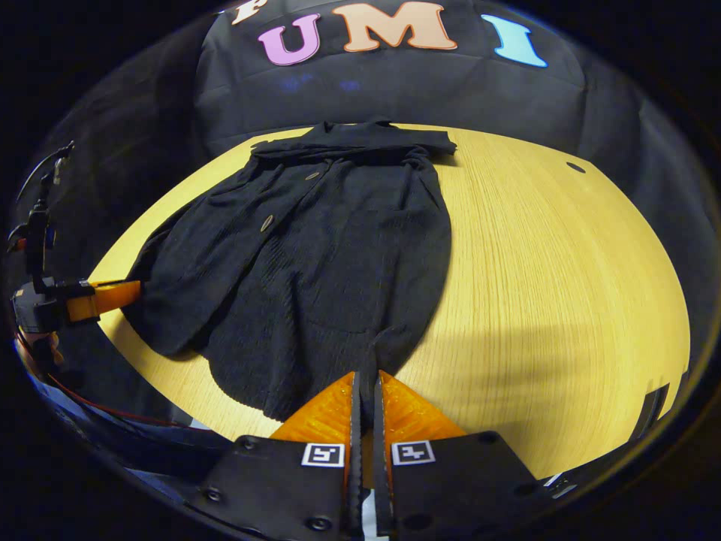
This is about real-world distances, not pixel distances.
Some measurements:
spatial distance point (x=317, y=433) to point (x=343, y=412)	2 cm
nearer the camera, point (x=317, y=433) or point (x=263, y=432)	point (x=317, y=433)
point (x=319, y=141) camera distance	33 cm
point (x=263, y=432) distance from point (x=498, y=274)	21 cm
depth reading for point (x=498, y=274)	17 cm
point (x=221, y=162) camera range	51 cm
